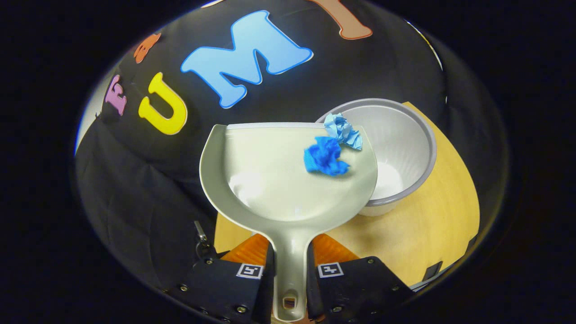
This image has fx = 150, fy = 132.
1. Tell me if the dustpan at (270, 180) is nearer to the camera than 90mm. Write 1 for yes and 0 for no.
0
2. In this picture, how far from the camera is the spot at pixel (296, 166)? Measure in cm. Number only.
16.1
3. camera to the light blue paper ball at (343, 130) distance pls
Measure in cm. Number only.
15.6
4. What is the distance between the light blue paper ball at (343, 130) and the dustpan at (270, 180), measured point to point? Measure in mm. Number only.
105
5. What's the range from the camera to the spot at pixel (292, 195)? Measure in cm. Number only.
15.3
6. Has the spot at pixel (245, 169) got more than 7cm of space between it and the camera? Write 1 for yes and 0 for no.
1
